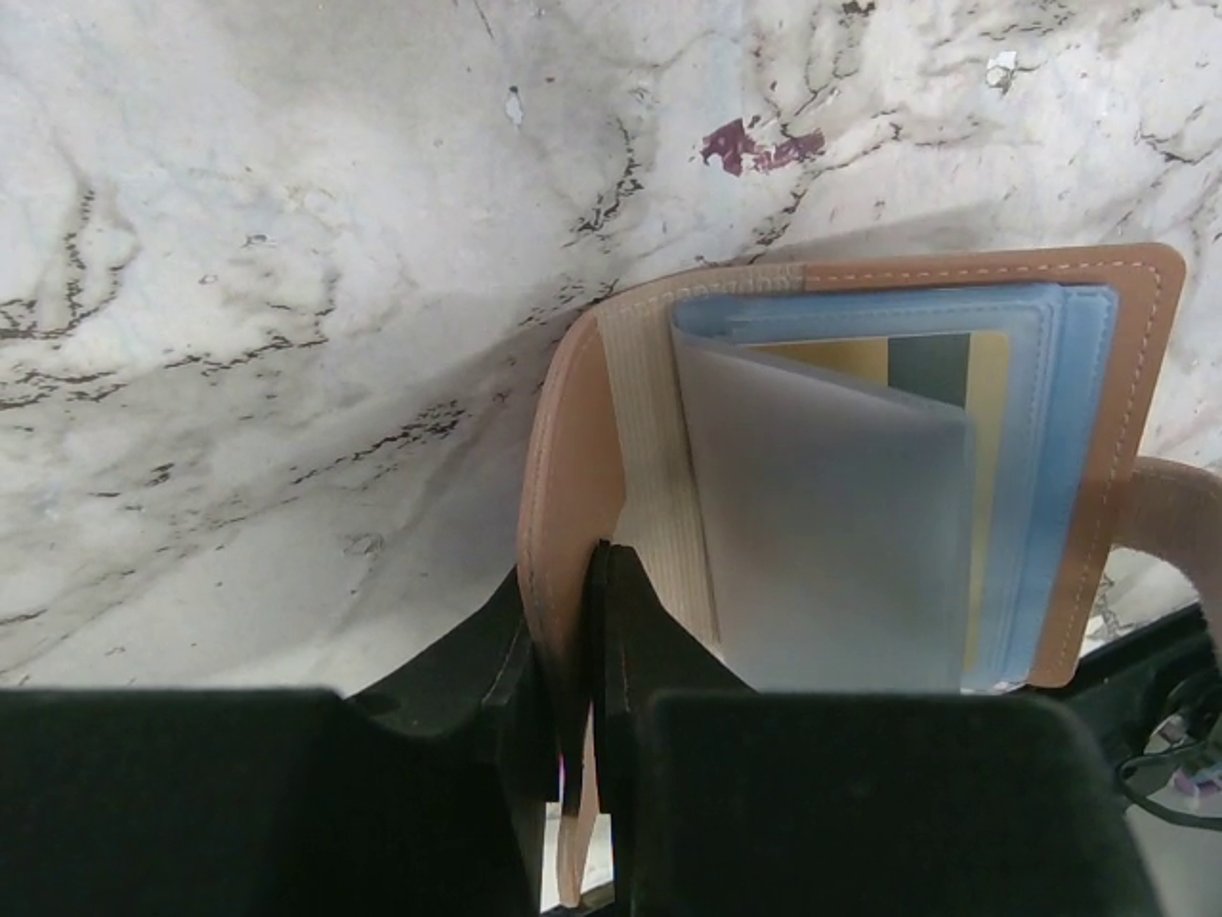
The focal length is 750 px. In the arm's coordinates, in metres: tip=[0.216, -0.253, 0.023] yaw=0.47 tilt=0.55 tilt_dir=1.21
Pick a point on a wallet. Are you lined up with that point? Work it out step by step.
Wallet: pixel (684, 358)
Going straight down, the gripper lands at: (563, 533)
Offset right in the picture ≈ 0.022 m
Offset up in the picture ≈ 0.038 m
Picture right, in the arm's axes = (cos(yaw), sin(yaw)) = (cos(0.47), sin(0.47)) = (0.892, 0.453)
Picture up, in the arm's axes = (-sin(yaw), cos(yaw)) = (-0.453, 0.892)
Move = offset right × picture right + offset up × picture up = 0.022 × (0.892, 0.453) + 0.038 × (-0.453, 0.892) = (0.002, 0.044) m
Target = tip + move = (0.216, -0.253) + (0.002, 0.044) = (0.218, -0.209) m
Length of the move = √(0.002² + 0.044²) = 0.044 m
Lined up (within 0.02 m)? 0.044 ≥ 0.02, so no
